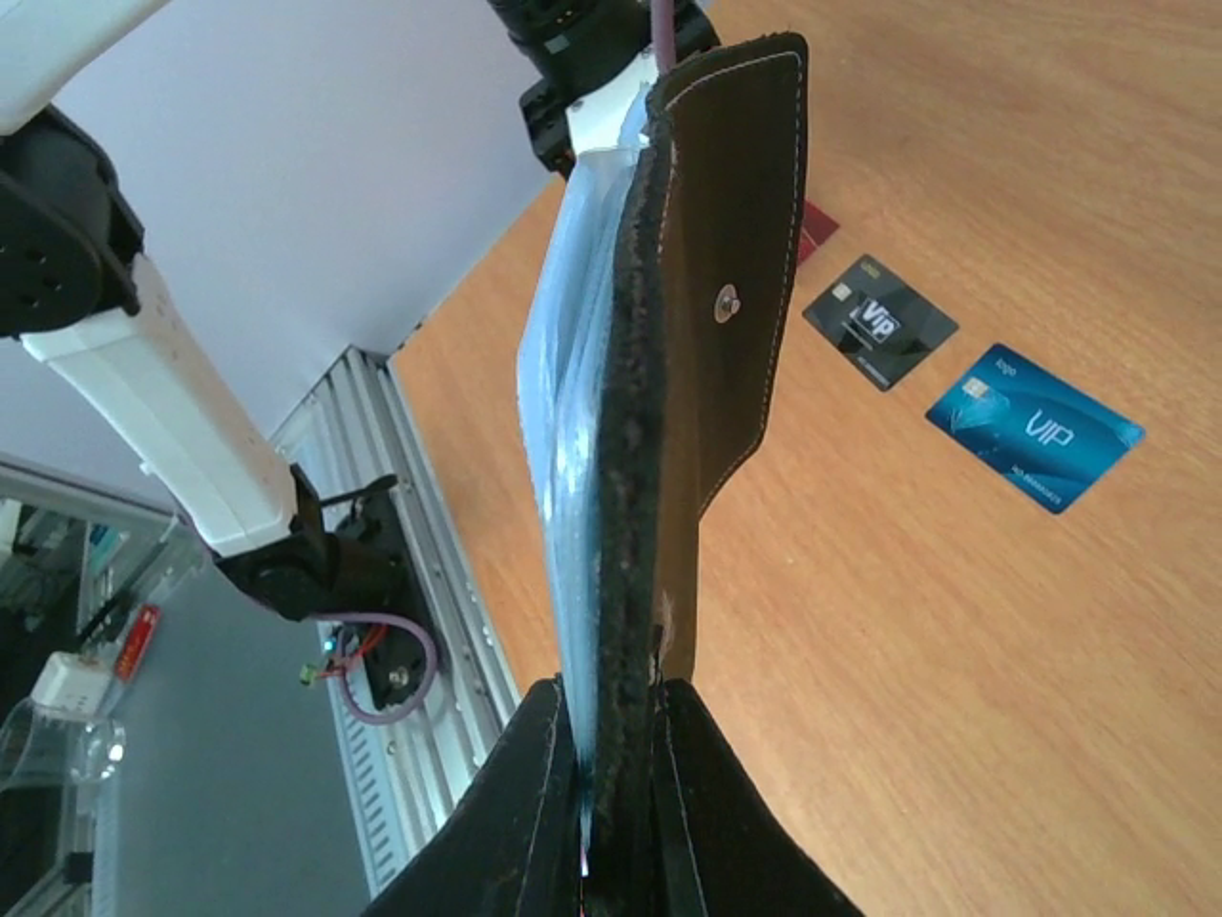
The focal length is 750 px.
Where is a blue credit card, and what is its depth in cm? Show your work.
Pixel: (1028, 425)
Opposite edges: (967, 373), (1103, 475)
Size in pixels = sqrt((1103 - 967)^2 + (475 - 373)^2) = 170 px
Physical size ≈ 8.2 cm
Depth = focal length * physical size / size in pixels = 750 * 8.2 / 170 = 36.2 cm
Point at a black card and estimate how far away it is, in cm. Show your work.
Pixel: (881, 323)
Opposite edges: (846, 354), (912, 288)
Size in pixels = sqrt((912 - 846)^2 + (354 - 288)^2) = 93 px
Physical size ≈ 5.3 cm
Depth = focal length * physical size / size in pixels = 750 * 5.3 / 93 = 42.7 cm
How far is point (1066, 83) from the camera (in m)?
0.42
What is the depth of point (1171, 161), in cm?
37.1
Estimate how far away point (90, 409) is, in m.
0.74
